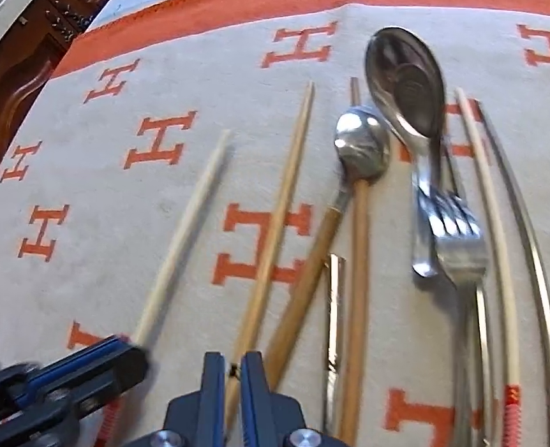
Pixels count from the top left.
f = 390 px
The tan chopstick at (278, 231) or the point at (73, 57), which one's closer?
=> The tan chopstick at (278, 231) is closer to the camera.
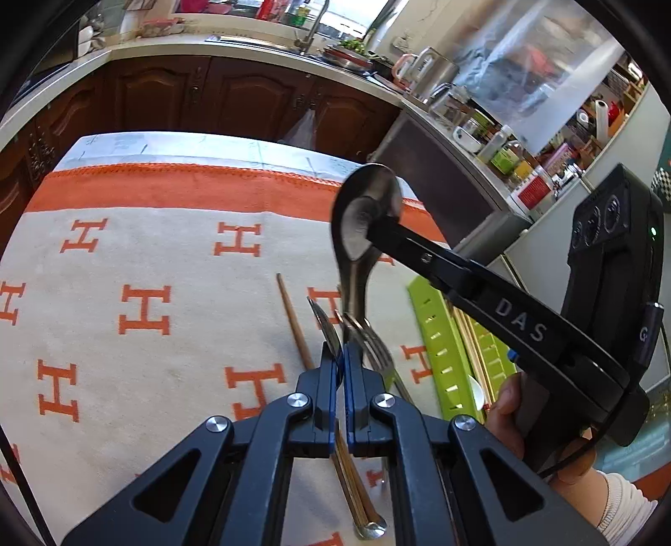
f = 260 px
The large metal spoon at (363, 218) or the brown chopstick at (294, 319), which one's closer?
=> The large metal spoon is closer to the camera.
